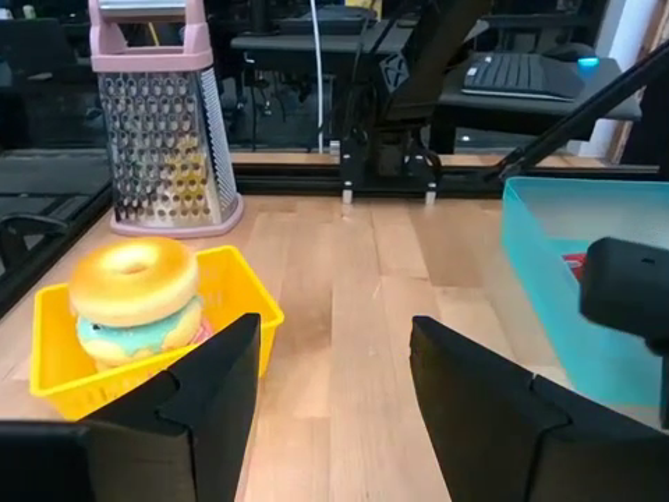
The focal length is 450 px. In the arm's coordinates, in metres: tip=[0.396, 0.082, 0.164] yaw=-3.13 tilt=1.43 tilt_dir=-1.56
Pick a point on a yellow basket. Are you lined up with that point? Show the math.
Yellow basket: pixel (57, 347)
Going straight down, the gripper lands: below the picture
Gap right in the picture ≈ -0.170 m
Gap up in the picture ≈ 0.150 m
Picture right, in the arm's axes = (cos(yaw), sin(yaw)) = (cos(-3.13), sin(-3.13)) = (-1.000, -0.012)
Picture up, in the arm's axes = (-sin(yaw), cos(yaw)) = (0.012, -1.000)
Move = gap right × picture right + gap up × picture up = -0.170 × (-1.000, -0.012) + 0.150 × (0.012, -1.000) = (0.172, -0.148) m
Goal = tip + move = (0.396, 0.082) + (0.172, -0.148) = (0.568, -0.066) m
Distance to move = √(0.172² + (-0.148)²) = 0.227 m
Lined up (within 0.02 m)? 0.227 ≥ 0.02, so no
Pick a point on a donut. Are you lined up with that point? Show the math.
Donut: pixel (133, 285)
Going straight down, the gripper lands: below the picture
Gap right in the picture ≈ -0.107 m
Gap up in the picture ≈ 0.145 m
Picture right, in the arm's axes = (cos(yaw), sin(yaw)) = (cos(-3.13), sin(-3.13)) = (-1.000, -0.012)
Picture up, in the arm's axes = (-sin(yaw), cos(yaw)) = (0.012, -1.000)
Move = gap right × picture right + gap up × picture up = -0.107 × (-1.000, -0.012) + 0.145 × (0.012, -1.000) = (0.109, -0.144) m
Goal = tip + move = (0.396, 0.082) + (0.109, -0.144) = (0.505, -0.062) m
Distance to move = √(0.109² + (-0.144)²) = 0.181 m
Lined up (within 0.02 m)? 0.181 ≥ 0.02, so no
